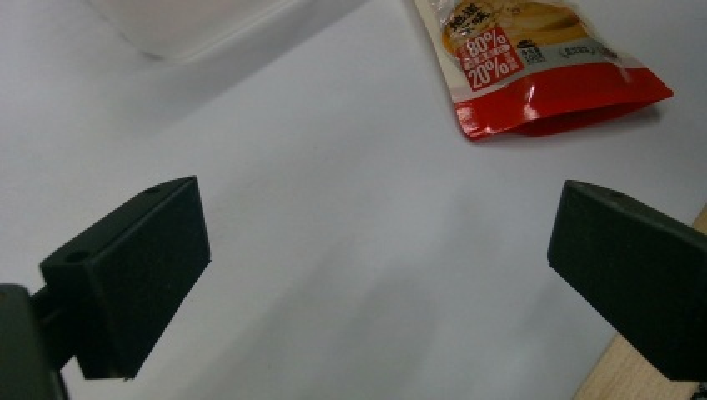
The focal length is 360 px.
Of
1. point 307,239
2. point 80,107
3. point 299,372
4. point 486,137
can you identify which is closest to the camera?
point 299,372

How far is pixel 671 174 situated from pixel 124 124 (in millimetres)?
250

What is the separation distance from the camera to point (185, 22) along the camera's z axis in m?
0.193

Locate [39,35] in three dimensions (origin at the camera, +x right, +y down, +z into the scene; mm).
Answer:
(-192, -100, 219)

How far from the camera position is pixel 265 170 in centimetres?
16.0

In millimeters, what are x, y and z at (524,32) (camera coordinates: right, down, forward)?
(80, -78, 168)

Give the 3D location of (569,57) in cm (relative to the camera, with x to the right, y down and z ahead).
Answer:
(9.5, -6.3, 15.9)

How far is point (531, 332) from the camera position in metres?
0.122

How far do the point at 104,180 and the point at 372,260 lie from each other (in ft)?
0.416

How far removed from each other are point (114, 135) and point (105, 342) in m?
0.149

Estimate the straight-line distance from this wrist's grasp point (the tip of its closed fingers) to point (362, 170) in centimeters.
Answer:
4.9

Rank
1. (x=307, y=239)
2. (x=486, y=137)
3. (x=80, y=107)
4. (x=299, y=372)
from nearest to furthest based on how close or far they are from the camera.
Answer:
1. (x=299, y=372)
2. (x=307, y=239)
3. (x=486, y=137)
4. (x=80, y=107)

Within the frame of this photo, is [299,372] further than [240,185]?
No

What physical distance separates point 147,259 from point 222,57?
6.46 inches

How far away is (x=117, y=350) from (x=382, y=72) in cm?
16.6

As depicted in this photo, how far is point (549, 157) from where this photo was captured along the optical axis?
0.157 metres

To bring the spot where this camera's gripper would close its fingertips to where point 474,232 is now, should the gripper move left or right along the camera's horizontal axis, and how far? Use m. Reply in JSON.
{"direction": "right", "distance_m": 0.037}

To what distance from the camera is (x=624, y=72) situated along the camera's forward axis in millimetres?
158

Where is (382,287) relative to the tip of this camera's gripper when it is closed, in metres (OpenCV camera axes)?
(0.001, 0.030, 0.020)

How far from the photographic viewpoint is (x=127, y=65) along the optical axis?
7.91 inches

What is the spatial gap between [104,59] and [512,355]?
0.824ft

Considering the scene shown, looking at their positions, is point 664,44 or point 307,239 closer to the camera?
point 307,239

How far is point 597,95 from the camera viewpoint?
0.151 meters

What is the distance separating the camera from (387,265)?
0.136 m

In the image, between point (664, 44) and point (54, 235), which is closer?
point (54, 235)

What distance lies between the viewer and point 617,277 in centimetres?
7.3

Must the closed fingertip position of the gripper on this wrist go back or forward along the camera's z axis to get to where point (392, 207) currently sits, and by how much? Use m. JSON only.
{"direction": "forward", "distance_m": 0.036}
